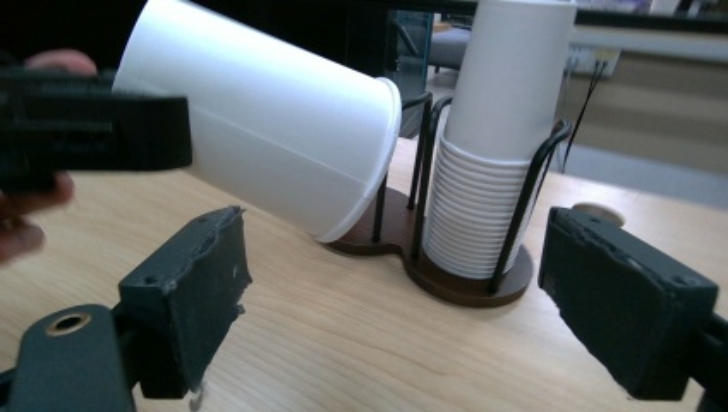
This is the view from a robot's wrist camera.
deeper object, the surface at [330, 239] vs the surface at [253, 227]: The surface at [253, 227].
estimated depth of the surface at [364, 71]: 57.8 inches.
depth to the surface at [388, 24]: 56.2 inches.
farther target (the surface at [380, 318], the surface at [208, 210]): The surface at [208, 210].
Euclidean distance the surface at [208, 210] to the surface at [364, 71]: 48.3 inches.
